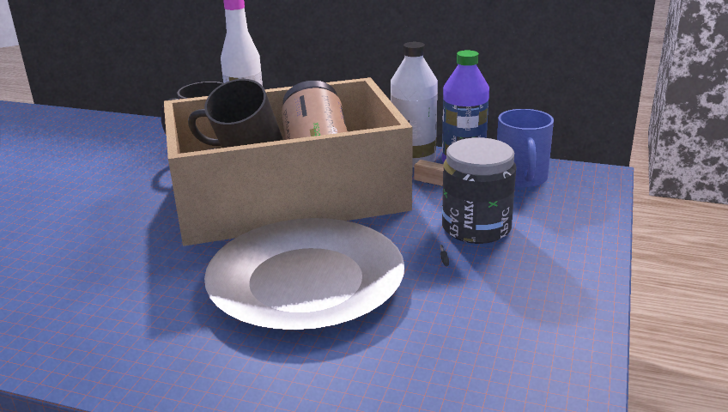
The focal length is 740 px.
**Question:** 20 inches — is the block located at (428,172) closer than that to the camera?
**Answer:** no

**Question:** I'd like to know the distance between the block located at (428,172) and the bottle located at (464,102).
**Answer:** 4.4 inches

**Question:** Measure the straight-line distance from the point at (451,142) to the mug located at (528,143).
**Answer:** 5.2 inches

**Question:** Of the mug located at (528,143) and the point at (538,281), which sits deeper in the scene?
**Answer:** the mug located at (528,143)

